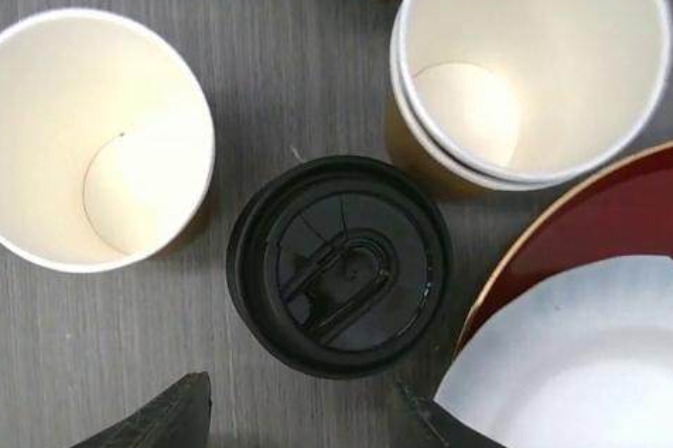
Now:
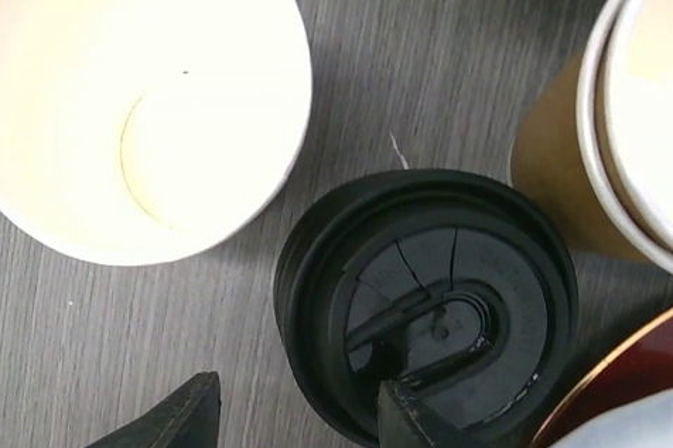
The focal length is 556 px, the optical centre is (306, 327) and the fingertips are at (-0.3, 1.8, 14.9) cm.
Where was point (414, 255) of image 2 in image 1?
[315, 220]
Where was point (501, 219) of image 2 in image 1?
[370, 181]
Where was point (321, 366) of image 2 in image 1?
[272, 322]
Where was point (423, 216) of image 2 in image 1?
[314, 191]
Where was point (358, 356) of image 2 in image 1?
[296, 306]
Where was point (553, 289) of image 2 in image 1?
[421, 222]
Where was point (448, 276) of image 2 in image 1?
[343, 230]
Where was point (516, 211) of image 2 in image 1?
[380, 173]
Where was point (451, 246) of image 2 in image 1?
[339, 208]
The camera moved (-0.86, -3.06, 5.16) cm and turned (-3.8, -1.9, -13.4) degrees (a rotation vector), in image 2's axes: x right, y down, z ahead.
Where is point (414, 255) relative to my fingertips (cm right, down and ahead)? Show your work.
In image 1: (315, 220)
Lens distortion: small
Without the rotation = (315, 220) rotated by (3.8, 1.9, 13.4) degrees = (363, 189)
Disparity in y = 189 − 255 = -66 px
Pixels from centre = 189 − 327 = -138 px
Depth = (focal length × move down − pixels from centre × move ahead) ÷ disparity = (556 × (-3.06) − (-138) × 5.16) ÷ (-66) = (-1701.36 − (-712.08)) ÷ (-66) = -989.28 ÷ (-66) = 15.0 cm
Right of the camera = (x − centre x) × depth ÷ focal length = (414 − 306) × 15.0 ÷ 556 = 2.9 cm
Down from the camera = (y − centre y) × depth ÷ focal length = (255 − 327) × 15.0 ÷ 556 = -1.9 cm
Offset = (right, down, depth) − fingertips = (2.9, -1.9, 15.0) − (-0.3, 1.8, 14.9) = (3.2, -3.7, 0.1) cm
Between the fingers? no
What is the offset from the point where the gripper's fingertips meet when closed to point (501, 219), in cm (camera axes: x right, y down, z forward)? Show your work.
In image 1: (370, 181)
Lens distortion: small
Without the rotation = (370, 181) rotated by (3.8, 1.9, 13.4) degrees = (427, 162)
Disparity in x = 427 − 501 = -74 px
Pixels from centre = 427 − 306 = 121 px
Depth = (focal length × move right − pixels from centre × move ahead) ÷ disparity = (556 × (-0.86) − 121 × 5.16) ÷ (-74) = (-478.16 − 624.36) ÷ (-74) = -1102.52 ÷ (-74) = 14.9 cm
Right of the camera = (x − centre x) × depth ÷ focal length = (501 − 306) × 14.9 ÷ 556 = 5.2 cm
Down from the camera = (y − centre y) × depth ÷ focal length = (219 − 327) × 14.9 ÷ 556 = -2.9 cm
Offset = (right, down, depth) − fingertips = (5.2, -2.9, 14.9) − (-0.3, 1.8, 14.9) = (5.5, -4.7, 0.0) cm
Between the fingers? no
